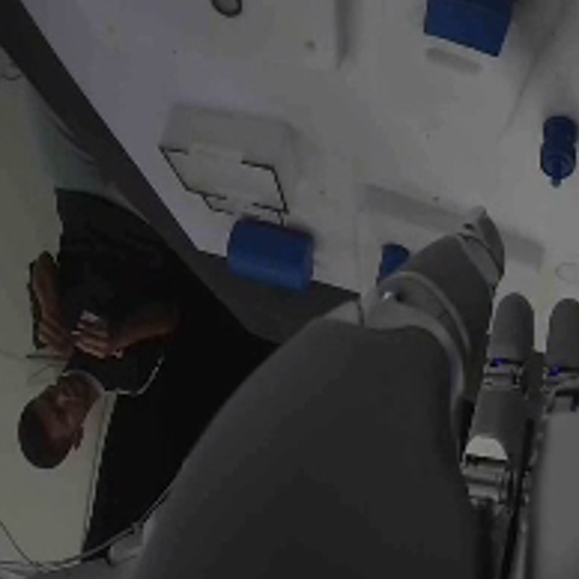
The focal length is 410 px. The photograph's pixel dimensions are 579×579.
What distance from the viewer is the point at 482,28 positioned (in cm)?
9.0

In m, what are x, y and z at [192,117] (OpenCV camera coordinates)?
(-0.053, -0.072, 0.214)

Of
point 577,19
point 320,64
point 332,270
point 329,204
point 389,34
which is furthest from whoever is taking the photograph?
point 332,270

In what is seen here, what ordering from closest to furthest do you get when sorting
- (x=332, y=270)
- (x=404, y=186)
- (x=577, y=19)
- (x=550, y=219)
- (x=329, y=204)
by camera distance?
(x=577, y=19) < (x=550, y=219) < (x=404, y=186) < (x=329, y=204) < (x=332, y=270)

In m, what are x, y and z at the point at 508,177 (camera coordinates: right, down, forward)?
(0.096, -0.045, 0.165)

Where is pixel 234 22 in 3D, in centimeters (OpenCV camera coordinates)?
(-2.4, -8.0, 14.7)

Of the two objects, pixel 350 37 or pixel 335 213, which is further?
pixel 335 213

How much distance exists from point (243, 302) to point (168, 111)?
13.54 inches

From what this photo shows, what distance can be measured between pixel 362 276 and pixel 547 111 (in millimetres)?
175

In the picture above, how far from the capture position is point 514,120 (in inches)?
5.45

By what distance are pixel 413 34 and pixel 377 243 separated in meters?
0.130

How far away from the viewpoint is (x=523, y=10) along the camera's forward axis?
9.6 cm

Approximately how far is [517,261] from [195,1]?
0.600ft

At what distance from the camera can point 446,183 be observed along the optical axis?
0.190 meters

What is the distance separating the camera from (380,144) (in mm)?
188

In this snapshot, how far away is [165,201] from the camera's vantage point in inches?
13.31

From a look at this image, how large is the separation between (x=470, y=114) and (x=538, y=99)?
0.026 metres

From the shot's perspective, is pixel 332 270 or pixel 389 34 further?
pixel 332 270

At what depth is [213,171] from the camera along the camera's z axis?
224mm

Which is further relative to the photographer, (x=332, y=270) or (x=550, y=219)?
(x=332, y=270)

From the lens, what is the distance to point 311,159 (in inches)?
8.63

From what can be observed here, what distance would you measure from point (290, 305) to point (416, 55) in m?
0.380

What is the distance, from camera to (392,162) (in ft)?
0.639
